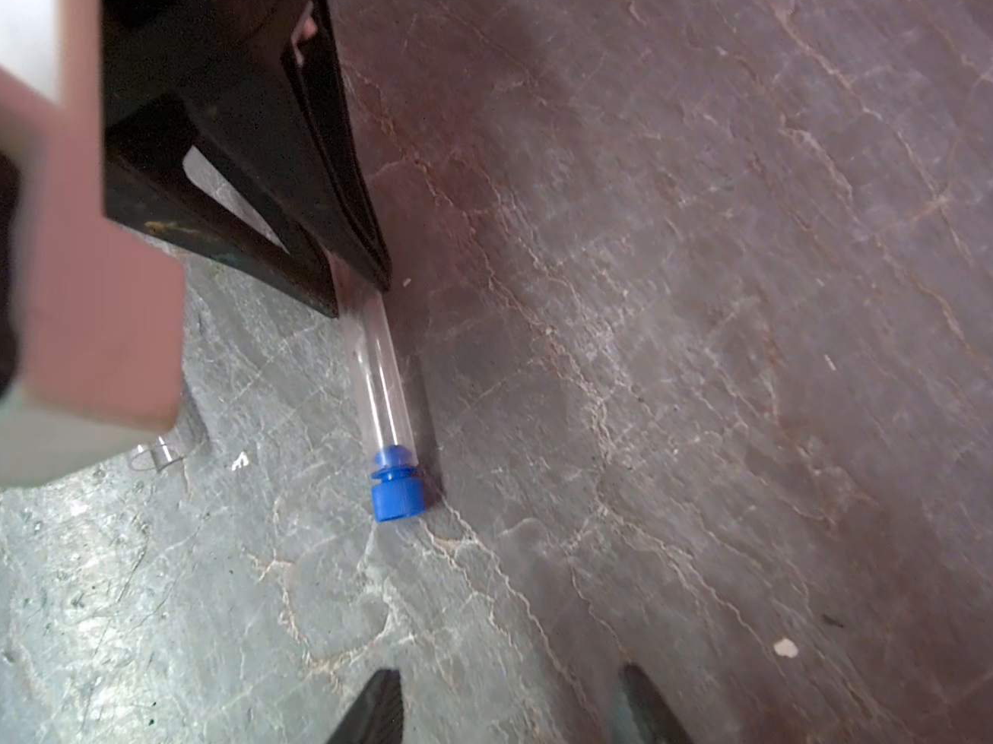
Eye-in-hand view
### distance gripper fingertips→the blue stopper @ 399,499?
about 0.077 m

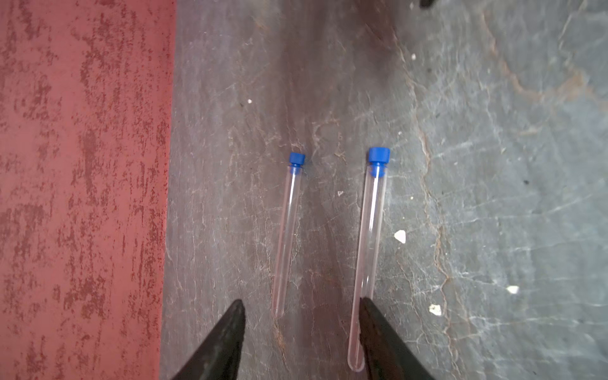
### distance gripper fingertips→the test tube @ 296,159?
about 0.147 m

